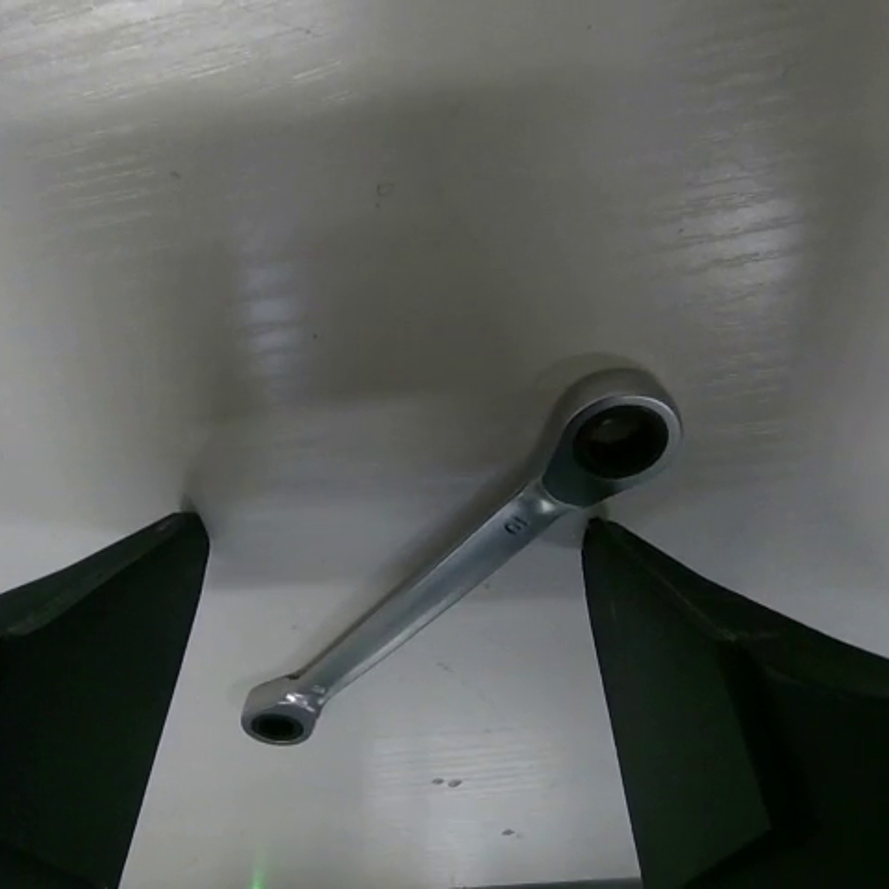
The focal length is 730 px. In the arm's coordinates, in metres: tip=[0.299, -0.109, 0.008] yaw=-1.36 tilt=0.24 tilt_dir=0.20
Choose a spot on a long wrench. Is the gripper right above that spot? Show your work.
Long wrench: at (613, 426)
Spot straight below the gripper: (389, 532)
Error right in the picture ≈ 0.040 m
Error up in the picture ≈ 0.030 m
Picture right, in the arm's axes = (cos(yaw), sin(yaw)) = (cos(-1.36), sin(-1.36)) = (0.209, -0.978)
Picture up, in the arm's axes = (-sin(yaw), cos(yaw)) = (0.978, 0.209)
Move = error right × picture right + error up × picture up = 0.040 × (0.209, -0.978) + 0.030 × (0.978, 0.209) = (0.038, -0.033) m
Goal = tip + move = (0.299, -0.109) + (0.038, -0.033) = (0.337, -0.142) m
Distance to move = √(0.038² + (-0.033)²) = 0.050 m
Lined up (within 0.02 m)? 0.050 ≥ 0.02, so no
